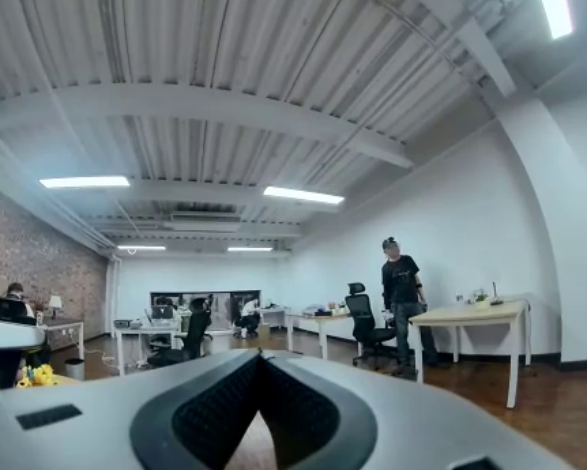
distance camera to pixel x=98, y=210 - 3.2 meters
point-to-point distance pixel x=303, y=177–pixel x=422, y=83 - 2.2 meters
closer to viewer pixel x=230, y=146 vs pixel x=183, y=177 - pixel x=230, y=146
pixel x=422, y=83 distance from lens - 1.9 meters
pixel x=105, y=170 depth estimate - 2.3 meters
